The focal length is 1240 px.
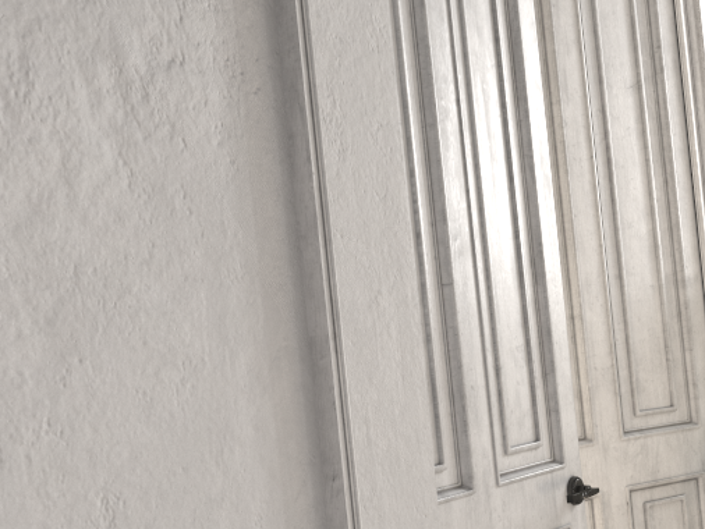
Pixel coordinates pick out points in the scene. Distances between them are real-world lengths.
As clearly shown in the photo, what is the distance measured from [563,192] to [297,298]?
1.81 meters

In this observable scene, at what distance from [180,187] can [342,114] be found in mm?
547

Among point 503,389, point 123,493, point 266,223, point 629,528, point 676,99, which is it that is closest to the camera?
point 123,493

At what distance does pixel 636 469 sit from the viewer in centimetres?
408

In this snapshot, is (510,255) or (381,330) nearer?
(381,330)

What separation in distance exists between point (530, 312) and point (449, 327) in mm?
437

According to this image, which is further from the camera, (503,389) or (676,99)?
(676,99)

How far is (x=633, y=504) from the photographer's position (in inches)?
161

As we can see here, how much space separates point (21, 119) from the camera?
1.99 meters

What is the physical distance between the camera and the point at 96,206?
6.87 feet

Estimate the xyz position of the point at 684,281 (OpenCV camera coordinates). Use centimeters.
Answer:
(117, 6, 429)

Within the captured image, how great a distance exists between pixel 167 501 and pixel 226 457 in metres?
0.17

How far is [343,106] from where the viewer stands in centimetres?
270

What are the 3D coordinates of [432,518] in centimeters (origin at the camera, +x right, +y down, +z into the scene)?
(18, 58, 277)

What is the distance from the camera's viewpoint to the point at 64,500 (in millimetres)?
1953

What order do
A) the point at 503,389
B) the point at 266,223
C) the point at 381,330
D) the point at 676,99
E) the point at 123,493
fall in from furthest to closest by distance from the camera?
the point at 676,99 → the point at 503,389 → the point at 381,330 → the point at 266,223 → the point at 123,493

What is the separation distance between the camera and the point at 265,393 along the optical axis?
7.77 feet

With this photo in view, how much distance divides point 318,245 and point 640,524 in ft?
6.96

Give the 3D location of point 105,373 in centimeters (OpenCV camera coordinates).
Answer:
(-41, 18, 206)

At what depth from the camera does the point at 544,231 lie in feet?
11.2

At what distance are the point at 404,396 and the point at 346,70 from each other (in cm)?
73

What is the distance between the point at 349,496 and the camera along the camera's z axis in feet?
8.28

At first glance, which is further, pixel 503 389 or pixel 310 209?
pixel 503 389
